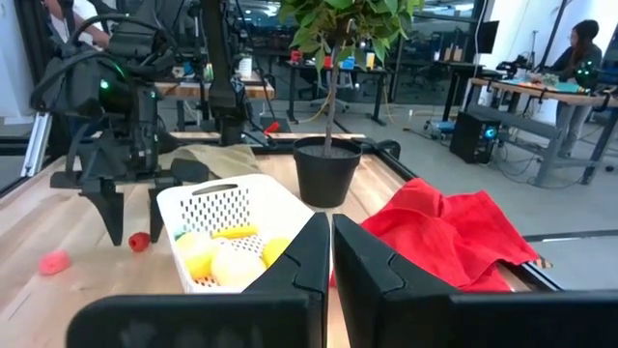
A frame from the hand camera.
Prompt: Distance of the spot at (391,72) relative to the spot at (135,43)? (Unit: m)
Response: 4.844m

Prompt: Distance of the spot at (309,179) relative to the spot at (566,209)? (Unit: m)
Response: 3.043m

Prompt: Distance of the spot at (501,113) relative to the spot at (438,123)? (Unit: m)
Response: 0.996m

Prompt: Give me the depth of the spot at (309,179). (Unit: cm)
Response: I'd say 53.3cm.

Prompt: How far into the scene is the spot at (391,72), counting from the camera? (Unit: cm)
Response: The camera is 476.1cm from the spot at (391,72).

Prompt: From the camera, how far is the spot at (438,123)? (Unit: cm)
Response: It's roughly 443.4cm from the lens.

